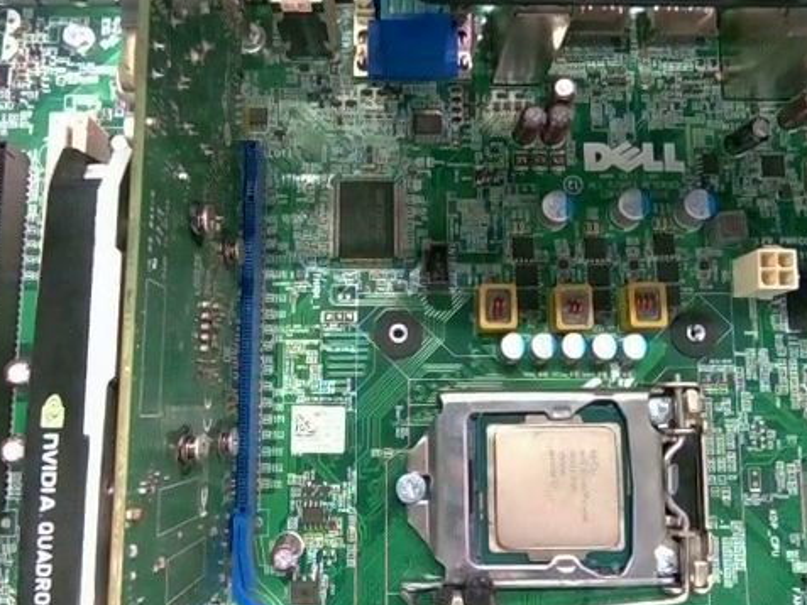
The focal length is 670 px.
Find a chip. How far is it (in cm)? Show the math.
Location: (367, 201)
Edges: (367, 179), (367, 259)
Size in the image = 259 - 179 = 80 px
Physical size ≈ 2.0 cm
Depth = focal length · physical size / size in the image = 670 · 2.0 / 80 = 16.8 cm
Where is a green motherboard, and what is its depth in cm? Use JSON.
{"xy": [410, 213], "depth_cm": 17.2}
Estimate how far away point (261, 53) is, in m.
0.18
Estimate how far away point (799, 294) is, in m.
0.17
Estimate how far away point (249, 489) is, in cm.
15.3
